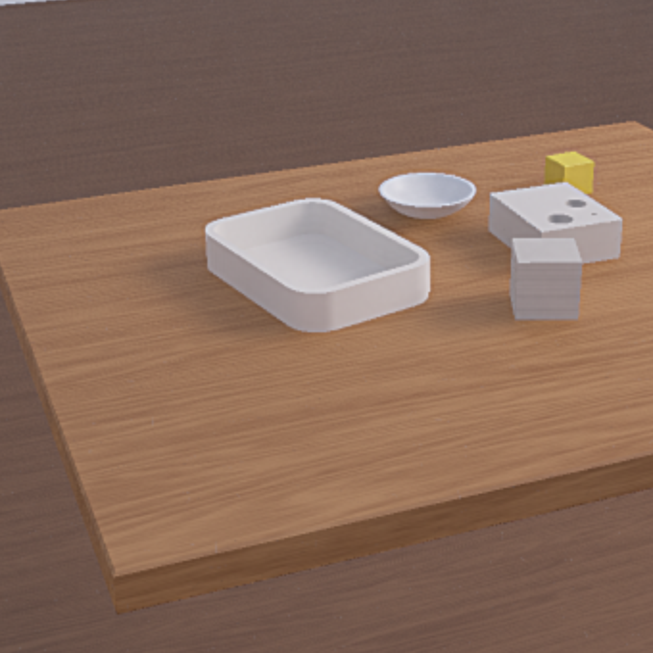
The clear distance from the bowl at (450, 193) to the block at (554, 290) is 14.9 cm.
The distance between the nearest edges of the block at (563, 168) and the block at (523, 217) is 5.0 cm.
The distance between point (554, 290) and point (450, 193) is 26.5 cm.
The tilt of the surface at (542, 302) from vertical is 0 deg.
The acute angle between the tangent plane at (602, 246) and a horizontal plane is 90 deg.
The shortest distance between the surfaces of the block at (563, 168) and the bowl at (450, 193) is 8.5 cm.
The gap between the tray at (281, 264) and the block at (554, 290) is 6.5 cm.
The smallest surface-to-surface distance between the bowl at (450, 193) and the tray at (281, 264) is 6.1 cm.
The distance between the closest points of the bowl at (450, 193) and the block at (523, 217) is 2.8 cm.
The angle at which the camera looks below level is 26 deg.
